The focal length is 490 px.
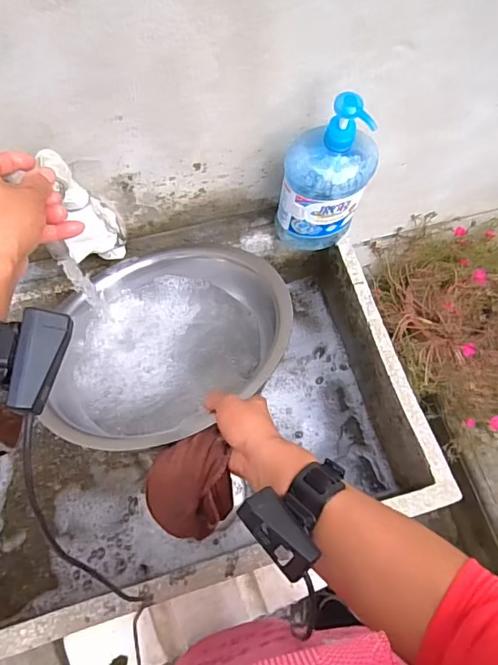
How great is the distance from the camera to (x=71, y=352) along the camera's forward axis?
2.401 feet

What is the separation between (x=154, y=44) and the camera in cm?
48.7

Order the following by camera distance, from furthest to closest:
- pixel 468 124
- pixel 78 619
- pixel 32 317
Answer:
1. pixel 468 124
2. pixel 78 619
3. pixel 32 317

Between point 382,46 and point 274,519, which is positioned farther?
point 382,46

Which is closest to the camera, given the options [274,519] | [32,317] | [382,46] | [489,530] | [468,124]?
[32,317]

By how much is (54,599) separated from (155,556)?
0.160 meters

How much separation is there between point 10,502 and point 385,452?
0.631 metres

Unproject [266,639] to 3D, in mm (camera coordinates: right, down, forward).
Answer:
(21, 362, 602)

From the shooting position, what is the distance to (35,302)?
754mm

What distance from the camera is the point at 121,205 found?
0.699m

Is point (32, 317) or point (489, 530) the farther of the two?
point (489, 530)

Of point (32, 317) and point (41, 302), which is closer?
point (32, 317)

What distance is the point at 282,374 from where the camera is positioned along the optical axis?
2.987 feet

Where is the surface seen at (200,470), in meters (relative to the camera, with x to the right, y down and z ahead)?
(-0.049, 0.137, 0.503)

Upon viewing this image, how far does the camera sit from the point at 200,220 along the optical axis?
2.549 feet

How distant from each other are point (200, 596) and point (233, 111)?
2.429 feet

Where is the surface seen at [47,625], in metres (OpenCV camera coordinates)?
(-0.237, 0.344, 0.608)

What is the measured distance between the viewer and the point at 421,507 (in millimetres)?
653

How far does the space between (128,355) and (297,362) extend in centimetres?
32.4

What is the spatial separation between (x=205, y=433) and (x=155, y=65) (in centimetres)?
38.8

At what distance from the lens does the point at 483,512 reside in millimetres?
1109

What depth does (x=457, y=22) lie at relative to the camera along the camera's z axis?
54.5 centimetres

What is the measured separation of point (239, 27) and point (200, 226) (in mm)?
340
